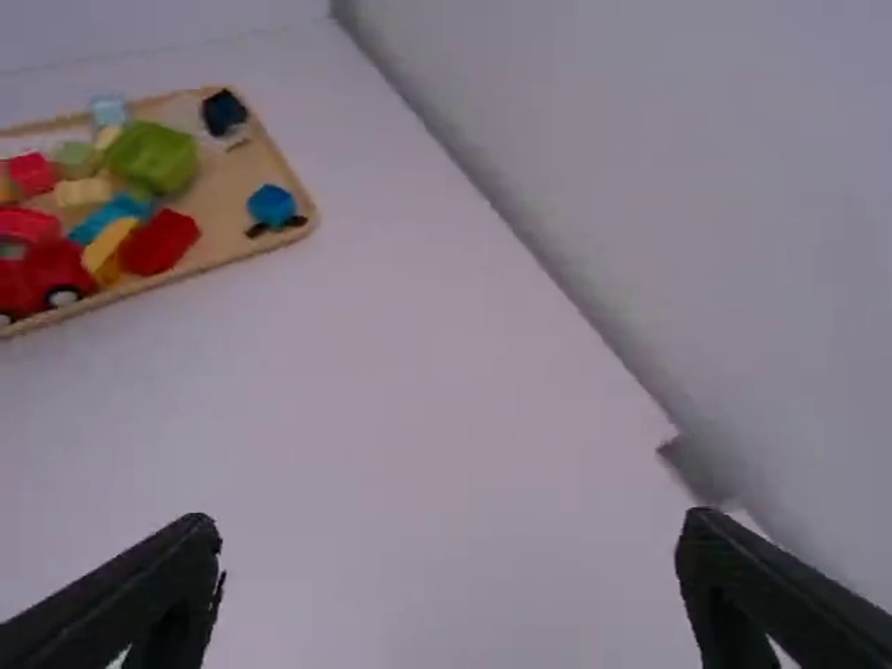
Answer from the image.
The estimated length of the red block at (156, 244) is 3 inches.
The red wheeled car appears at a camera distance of 17 inches.
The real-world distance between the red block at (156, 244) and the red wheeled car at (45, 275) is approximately 3 inches.
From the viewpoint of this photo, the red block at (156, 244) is 18 inches away.
